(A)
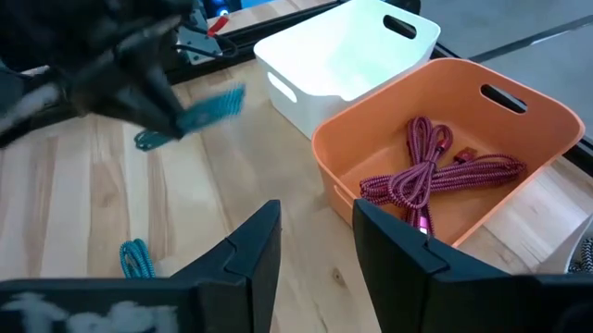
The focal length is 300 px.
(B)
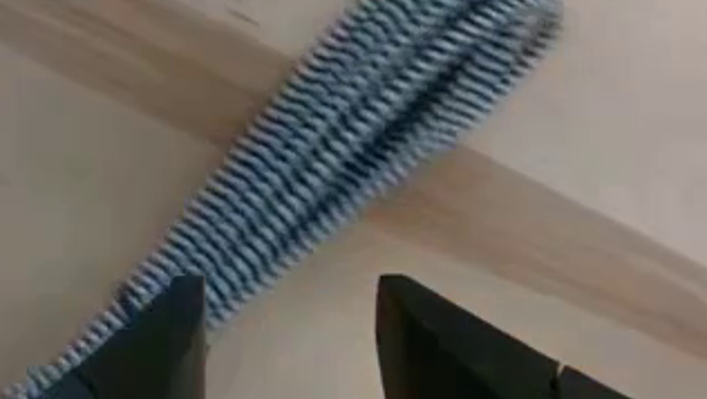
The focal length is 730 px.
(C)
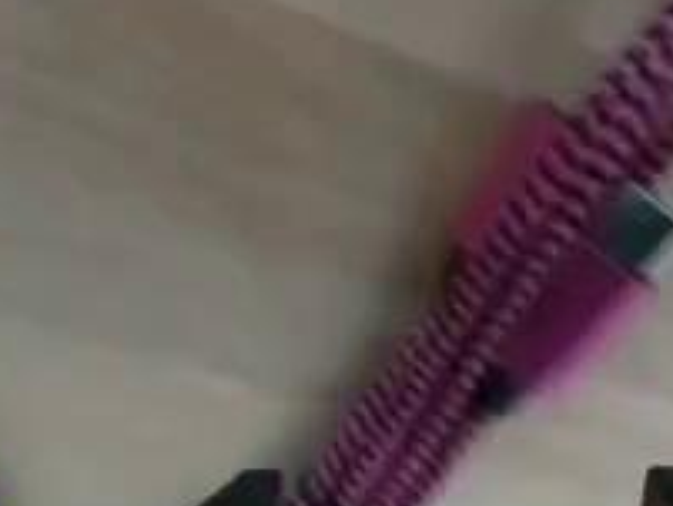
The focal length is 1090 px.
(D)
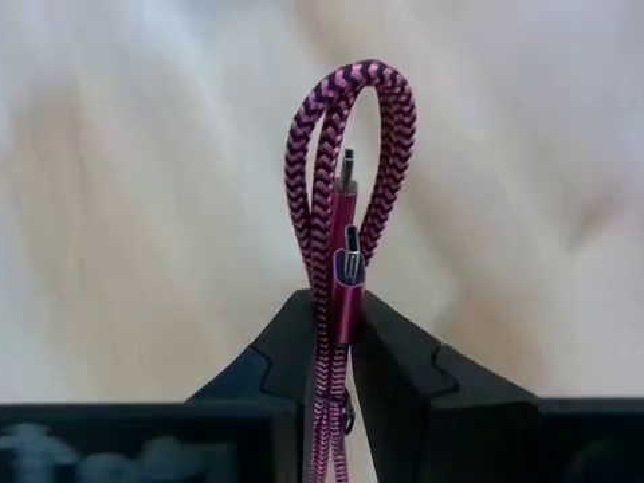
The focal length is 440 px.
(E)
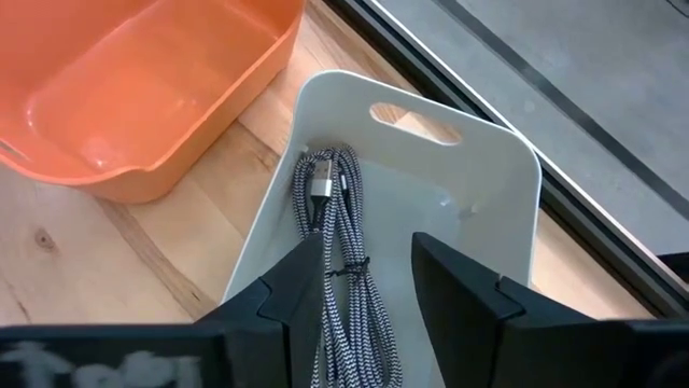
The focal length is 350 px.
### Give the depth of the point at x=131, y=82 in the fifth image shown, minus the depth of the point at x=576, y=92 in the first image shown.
-1.312 meters

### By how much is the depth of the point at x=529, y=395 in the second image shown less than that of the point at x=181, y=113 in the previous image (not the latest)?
0.091 meters

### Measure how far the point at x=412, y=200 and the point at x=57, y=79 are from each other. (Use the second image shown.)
0.062 meters

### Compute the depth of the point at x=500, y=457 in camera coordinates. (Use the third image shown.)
0.133 meters

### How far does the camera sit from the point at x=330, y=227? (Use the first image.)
0.292 meters

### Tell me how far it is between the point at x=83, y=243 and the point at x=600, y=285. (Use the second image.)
0.092 meters

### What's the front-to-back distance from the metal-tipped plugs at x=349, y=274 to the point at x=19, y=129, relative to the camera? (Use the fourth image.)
0.080 meters

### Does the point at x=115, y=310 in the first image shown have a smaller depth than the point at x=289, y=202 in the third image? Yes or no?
Yes

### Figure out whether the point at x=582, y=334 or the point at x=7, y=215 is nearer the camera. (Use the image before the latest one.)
The point at x=582, y=334

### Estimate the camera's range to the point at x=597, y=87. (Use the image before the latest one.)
0.149 meters

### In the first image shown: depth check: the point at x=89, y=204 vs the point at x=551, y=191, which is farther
The point at x=89, y=204

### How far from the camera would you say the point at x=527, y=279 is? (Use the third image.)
0.112 meters

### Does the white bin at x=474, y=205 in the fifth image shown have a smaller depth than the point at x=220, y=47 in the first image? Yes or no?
Yes

